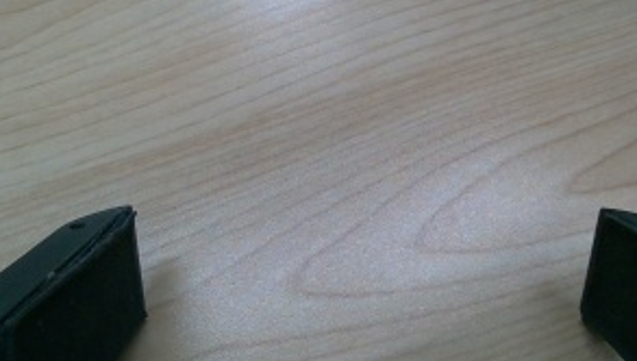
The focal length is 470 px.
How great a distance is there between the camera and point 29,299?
0.058 meters

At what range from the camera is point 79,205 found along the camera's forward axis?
0.108 meters

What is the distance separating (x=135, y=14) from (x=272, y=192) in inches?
2.81

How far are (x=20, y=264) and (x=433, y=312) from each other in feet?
0.243

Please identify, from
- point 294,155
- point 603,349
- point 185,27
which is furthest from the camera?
point 185,27

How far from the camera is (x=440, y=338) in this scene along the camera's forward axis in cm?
9.4

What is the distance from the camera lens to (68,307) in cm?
6.3

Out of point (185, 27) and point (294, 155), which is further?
point (185, 27)

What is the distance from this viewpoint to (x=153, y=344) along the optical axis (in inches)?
3.68

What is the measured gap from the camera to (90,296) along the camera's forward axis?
0.068 meters

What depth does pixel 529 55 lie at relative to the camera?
0.130 metres

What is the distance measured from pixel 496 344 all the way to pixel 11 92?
0.434ft

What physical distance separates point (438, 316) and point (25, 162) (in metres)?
0.102

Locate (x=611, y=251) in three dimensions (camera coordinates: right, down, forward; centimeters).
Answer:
(4.8, 1.2, 7.7)

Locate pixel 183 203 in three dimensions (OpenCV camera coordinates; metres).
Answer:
(-0.031, 0.005, 0.108)

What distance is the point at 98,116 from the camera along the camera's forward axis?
0.120m

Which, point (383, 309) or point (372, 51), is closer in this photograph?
point (383, 309)

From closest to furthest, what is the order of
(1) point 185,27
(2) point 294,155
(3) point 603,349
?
(3) point 603,349 → (2) point 294,155 → (1) point 185,27

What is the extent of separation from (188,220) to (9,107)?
0.194 ft

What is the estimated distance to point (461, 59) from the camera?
0.129m

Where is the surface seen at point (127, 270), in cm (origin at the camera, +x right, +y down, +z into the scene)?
(-3.2, 1.5, 8.0)

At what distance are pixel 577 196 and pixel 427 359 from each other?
5.3cm
